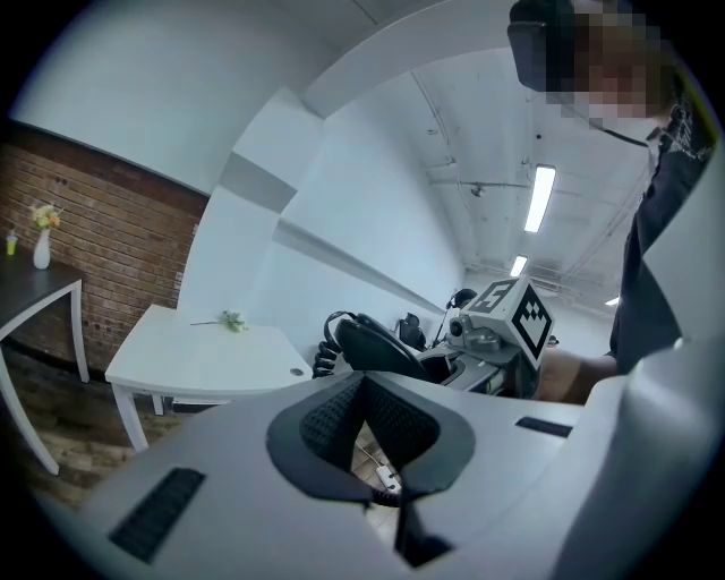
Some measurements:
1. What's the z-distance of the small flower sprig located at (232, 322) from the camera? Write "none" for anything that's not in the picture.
I'd say 79.2 cm.
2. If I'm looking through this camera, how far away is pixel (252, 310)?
It's roughly 93.3 cm from the lens.
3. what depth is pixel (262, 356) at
Depth: 68.6 cm.
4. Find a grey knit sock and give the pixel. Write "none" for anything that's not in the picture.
none
